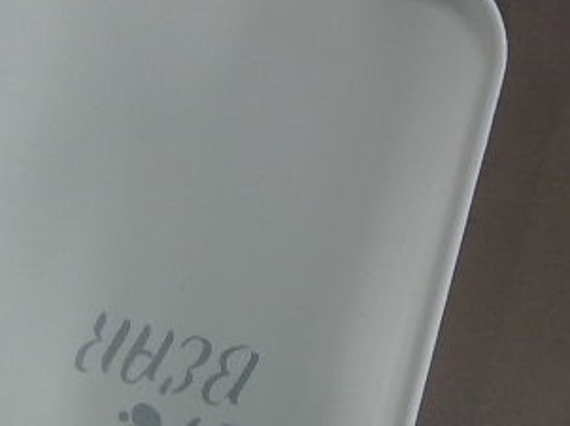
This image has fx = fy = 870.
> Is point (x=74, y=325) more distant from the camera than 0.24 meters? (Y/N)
Y.
